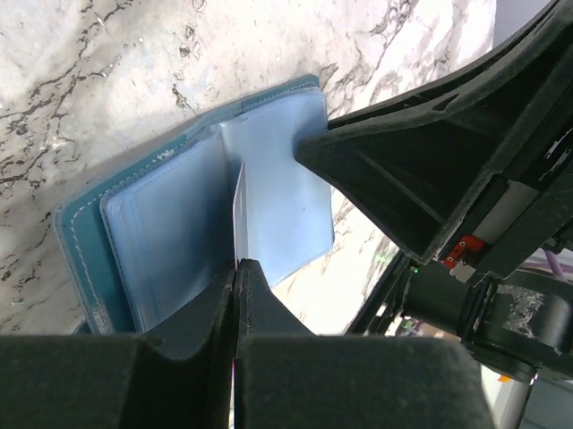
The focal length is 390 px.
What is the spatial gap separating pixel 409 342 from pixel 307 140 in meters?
0.158

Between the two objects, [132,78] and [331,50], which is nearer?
[132,78]

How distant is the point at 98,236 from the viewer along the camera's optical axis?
109 millimetres

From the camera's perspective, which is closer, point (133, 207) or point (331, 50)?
point (133, 207)

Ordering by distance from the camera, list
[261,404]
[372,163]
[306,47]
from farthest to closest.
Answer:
[306,47], [372,163], [261,404]

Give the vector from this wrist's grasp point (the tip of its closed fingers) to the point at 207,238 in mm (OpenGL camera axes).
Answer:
(-12, 11, 2)

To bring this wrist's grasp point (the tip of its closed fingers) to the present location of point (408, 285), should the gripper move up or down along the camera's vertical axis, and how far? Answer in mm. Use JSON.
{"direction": "down", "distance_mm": 47}

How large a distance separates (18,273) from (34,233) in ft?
0.043

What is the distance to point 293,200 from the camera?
0.651 feet

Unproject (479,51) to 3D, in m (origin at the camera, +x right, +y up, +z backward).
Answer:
(0.200, 0.170, -0.418)

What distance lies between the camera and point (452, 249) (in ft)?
0.515

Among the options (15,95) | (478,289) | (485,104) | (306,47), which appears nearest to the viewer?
(15,95)

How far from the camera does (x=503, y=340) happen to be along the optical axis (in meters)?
0.311

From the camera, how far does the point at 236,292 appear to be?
0.108m

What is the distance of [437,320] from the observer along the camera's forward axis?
365 millimetres

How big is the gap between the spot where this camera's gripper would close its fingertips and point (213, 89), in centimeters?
7.3

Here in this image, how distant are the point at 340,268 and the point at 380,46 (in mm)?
154

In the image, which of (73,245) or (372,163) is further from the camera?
(372,163)

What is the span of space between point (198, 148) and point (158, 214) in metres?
0.030

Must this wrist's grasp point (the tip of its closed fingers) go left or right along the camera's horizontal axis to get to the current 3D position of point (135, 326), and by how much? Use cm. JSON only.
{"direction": "left", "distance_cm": 3.1}

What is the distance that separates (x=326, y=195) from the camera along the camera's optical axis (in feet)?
0.714

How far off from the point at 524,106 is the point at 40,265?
15.7 cm

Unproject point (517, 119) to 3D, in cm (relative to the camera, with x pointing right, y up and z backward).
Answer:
(6.9, 2.9, -12.2)

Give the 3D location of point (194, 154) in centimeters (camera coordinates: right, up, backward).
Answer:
(-3.3, 2.2, -13.8)

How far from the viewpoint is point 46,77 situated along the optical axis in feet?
0.354

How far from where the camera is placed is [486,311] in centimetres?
33.1
